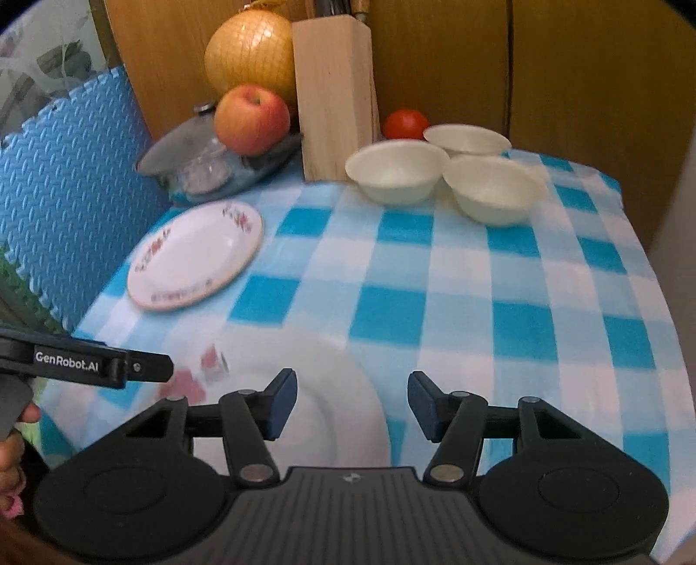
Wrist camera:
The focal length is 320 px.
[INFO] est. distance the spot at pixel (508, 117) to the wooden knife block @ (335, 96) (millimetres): 280
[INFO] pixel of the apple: (251, 120)
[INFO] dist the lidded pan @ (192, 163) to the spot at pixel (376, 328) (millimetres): 293
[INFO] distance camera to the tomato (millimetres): 408
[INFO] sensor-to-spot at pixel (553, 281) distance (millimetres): 260
